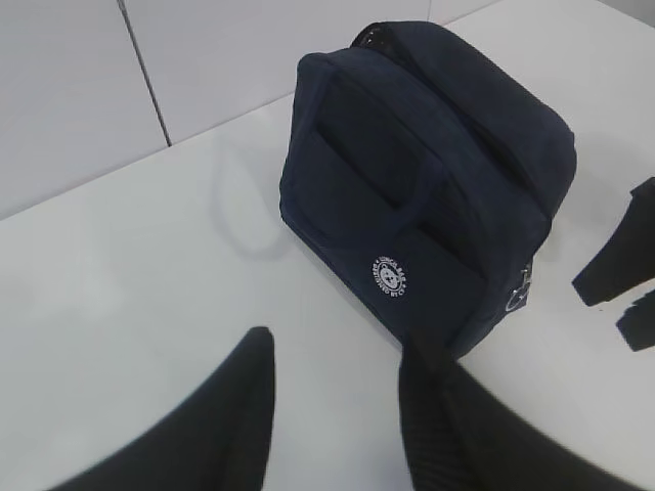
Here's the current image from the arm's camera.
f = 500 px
need distance point (284, 428) to point (495, 222)
Answer in meters. Number only.
0.224
Say the depth of point (67, 237). Answer in meters. Number only.
0.509
How far back from the lens is point (434, 65), in meters? Number only.
0.366
Point (289, 182) or point (436, 75): which one is nearer the camera?
point (436, 75)
What distance is point (495, 222) from the camera at, in meters? Number only.
0.310
How much deeper does point (68, 181) sit in the image than point (284, 428), in meters? Number only.
0.154
